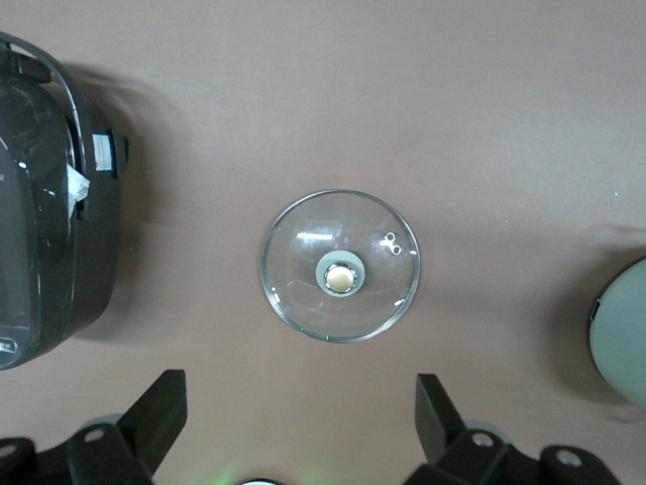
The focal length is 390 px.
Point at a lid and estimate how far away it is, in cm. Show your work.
Position in the image: (341, 265)
Endpoints: (264, 246), (417, 285)
Size in pixels = √((417 - 264)² + (285 - 246)²) = 158 px
Physical size ≈ 24.0 cm
Distance from the camera = focal length · physical size / size in pixels = 390 · 24.0 / 158 = 59.2 cm
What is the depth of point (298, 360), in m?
0.64
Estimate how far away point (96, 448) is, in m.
0.10
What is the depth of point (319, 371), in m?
0.64
